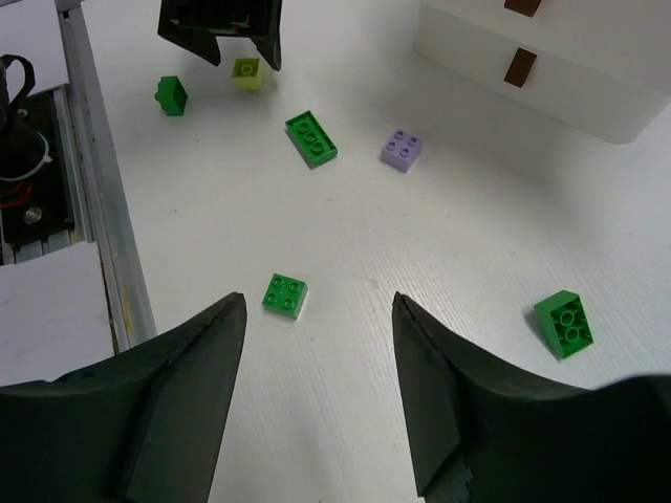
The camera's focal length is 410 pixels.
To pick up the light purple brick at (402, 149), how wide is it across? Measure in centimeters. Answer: 3.5
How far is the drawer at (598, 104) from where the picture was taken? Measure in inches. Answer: 15.5
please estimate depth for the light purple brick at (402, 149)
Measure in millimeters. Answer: 418
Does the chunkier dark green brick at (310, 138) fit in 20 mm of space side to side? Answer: no
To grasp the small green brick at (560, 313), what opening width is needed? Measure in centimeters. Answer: 3.7
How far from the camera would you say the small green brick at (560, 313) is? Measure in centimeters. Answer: 33.8
